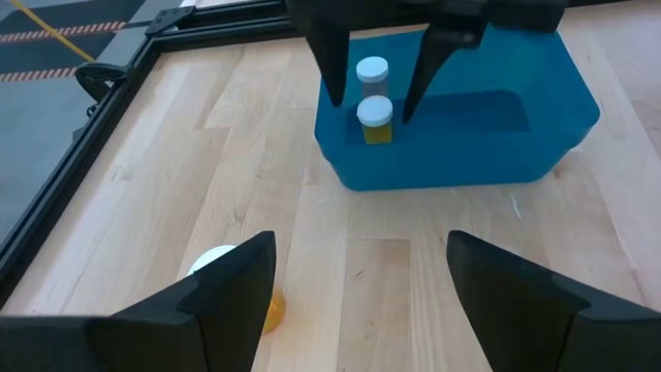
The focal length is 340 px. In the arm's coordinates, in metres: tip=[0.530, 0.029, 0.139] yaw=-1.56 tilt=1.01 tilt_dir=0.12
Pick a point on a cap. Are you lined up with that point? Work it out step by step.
Cap: at (375, 107)
Where the gripper would land if lowered vertically: (388, 345)
Offset right in the picture ~ 0.010 m (as if seen from straight overhead; perspective puts the point's pixel left of the landing spot)
Offset up in the picture ~ 0.149 m
Picture right, in the arm's axes = (cos(yaw), sin(yaw)) = (cos(-1.56), sin(-1.56)) = (0.011, -1.000)
Picture up, in the arm's axes = (-sin(yaw), cos(yaw)) = (1.000, 0.011)
Move = offset right * picture right + offset up * picture up = 0.010 * (0.011, -1.000) + 0.149 * (1.000, 0.011) = (0.149, -0.008) m
Target = tip + move = (0.530, 0.029) + (0.149, -0.008) = (0.679, 0.021) m
Distance to move = sqrt(0.149**2 + (-0.008)**2) = 0.149 m
Lined up (within 0.02 m)? 0.149 >= 0.02, so no
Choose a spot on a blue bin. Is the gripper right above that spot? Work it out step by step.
Blue bin: at (508, 110)
Where the gripper would land if lowered vertically: (388, 345)
Offset right in the picture ~ 0.129 m
Offset up in the picture ~ 0.190 m
Picture right, in the arm's axes = (cos(yaw), sin(yaw)) = (cos(-1.56), sin(-1.56)) = (0.011, -1.000)
Picture up, in the arm's axes = (-sin(yaw), cos(yaw)) = (1.000, 0.011)
Move = offset right * picture right + offset up * picture up = 0.129 * (0.011, -1.000) + 0.190 * (1.000, 0.011) = (0.191, -0.127) m
Target = tip + move = (0.530, 0.029) + (0.191, -0.127) = (0.721, -0.098) m
Distance to move = sqrt(0.191**2 + (-0.127)**2) = 0.229 m
Lined up (within 0.02 m)? 0.229 >= 0.02, so no
